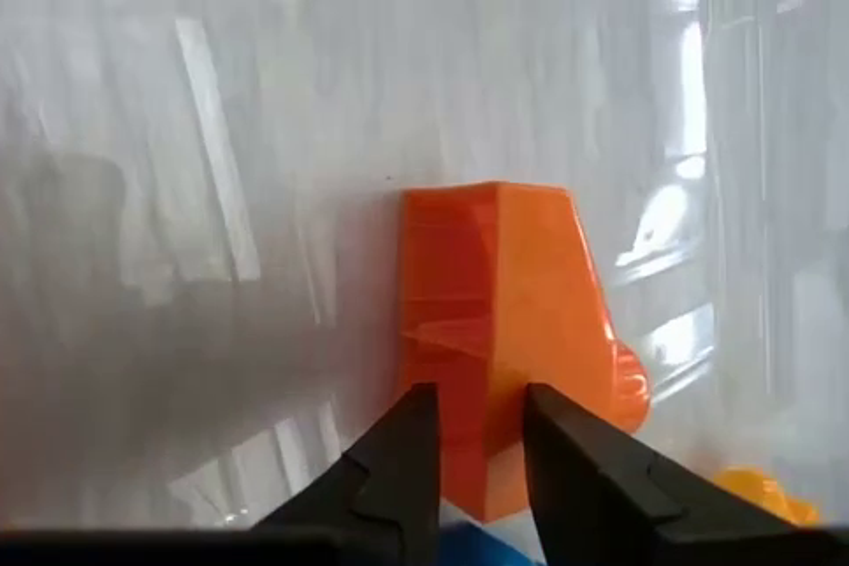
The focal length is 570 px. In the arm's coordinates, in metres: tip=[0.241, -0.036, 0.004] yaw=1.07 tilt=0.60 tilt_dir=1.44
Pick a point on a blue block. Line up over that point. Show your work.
Blue block: at (478, 563)
Where the gripper would land: (480, 413)
Gap right in the image ≈ 0.004 m
Gap up in the image ≈ -0.035 m
Image right, in the arm's axes = (cos(yaw), sin(yaw)) = (cos(1.07), sin(1.07)) = (0.480, 0.877)
Image up, in the arm's axes = (-sin(yaw), cos(yaw)) = (-0.877, 0.480)
Move = gap right · image right + gap up · image up = 0.004 · (0.480, 0.877) + (-0.035) · (-0.877, 0.480) = (0.033, -0.013) m
Target = tip + move = (0.241, -0.036) + (0.033, -0.013) = (0.274, -0.049) m
Length of the move = √(0.033² + (-0.013)²) = 0.035 m
Lined up before moving (within 0.02 m)? 0.035 ≥ 0.02, so no
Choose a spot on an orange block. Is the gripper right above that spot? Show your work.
Orange block: at (505, 299)
Where the gripper would land: (480, 413)
Gap right in the image ≈ 0.004 m
Gap up in the image ≈ 0.022 m
Image right, in the arm's axes = (cos(yaw), sin(yaw)) = (cos(1.07), sin(1.07)) = (0.480, 0.877)
Image up, in the arm's axes = (-sin(yaw), cos(yaw)) = (-0.877, 0.480)
Move = gap right · image right + gap up · image up = 0.004 · (0.480, 0.877) + 0.022 · (-0.877, 0.480) = (-0.017, 0.014) m
Target = tip + move = (0.241, -0.036) + (-0.017, 0.014) = (0.224, -0.022) m
Length of the move = √((-0.017)² + 0.014²) = 0.022 m
Lined up (within 0.02 m)? 0.022 ≥ 0.02, so no
